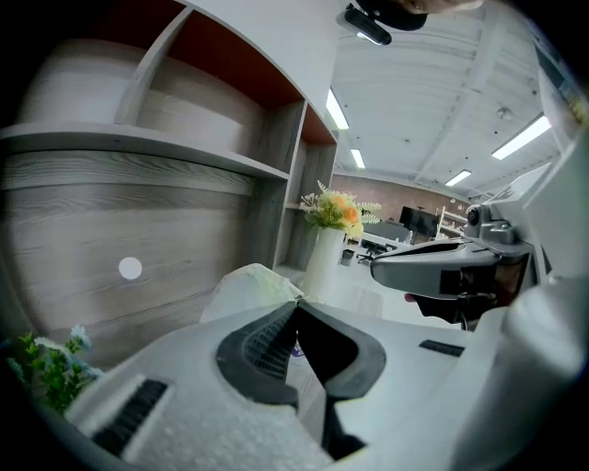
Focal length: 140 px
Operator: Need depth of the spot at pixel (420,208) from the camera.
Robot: around 347.6 centimeters
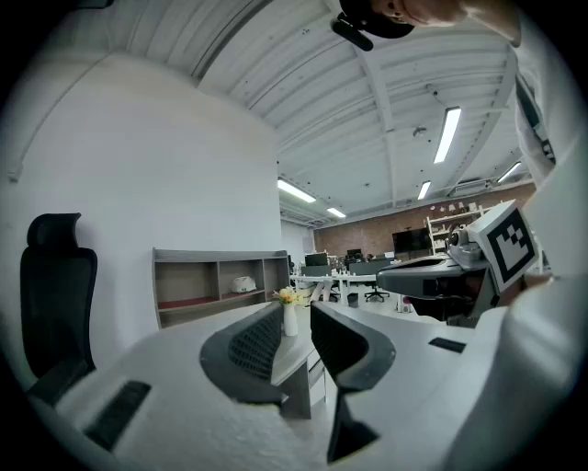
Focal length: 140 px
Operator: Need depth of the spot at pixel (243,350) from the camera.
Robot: around 5.6 centimeters
